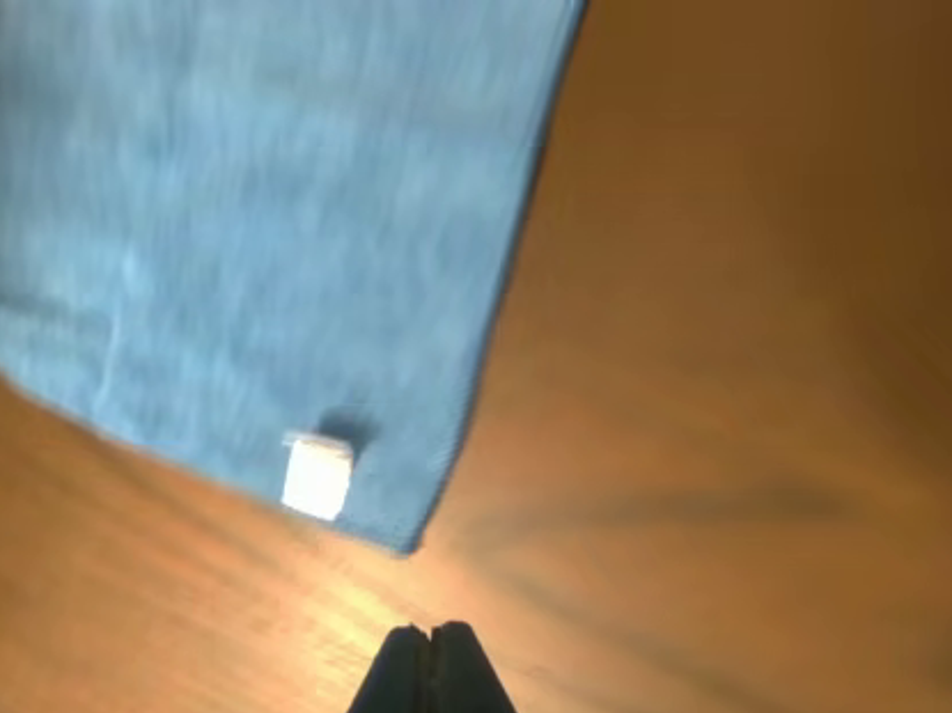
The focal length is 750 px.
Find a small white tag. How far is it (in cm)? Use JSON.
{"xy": [322, 457], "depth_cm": 25.7}
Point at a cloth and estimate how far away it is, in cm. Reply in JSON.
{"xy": [189, 191], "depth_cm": 27.8}
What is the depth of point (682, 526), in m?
0.217
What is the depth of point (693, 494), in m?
0.216
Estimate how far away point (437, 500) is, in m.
0.244
